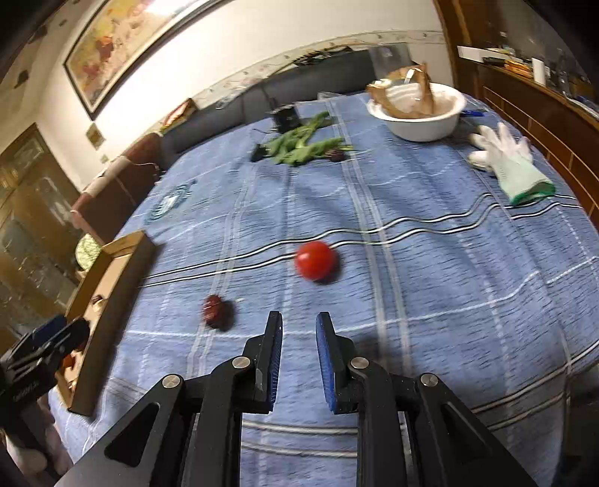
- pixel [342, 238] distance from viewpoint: 0.196 m
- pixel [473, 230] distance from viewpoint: 0.153 m
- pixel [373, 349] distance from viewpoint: 0.132 m
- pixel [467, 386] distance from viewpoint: 0.092 m
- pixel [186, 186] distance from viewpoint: 0.465 m
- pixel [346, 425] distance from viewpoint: 0.106 m
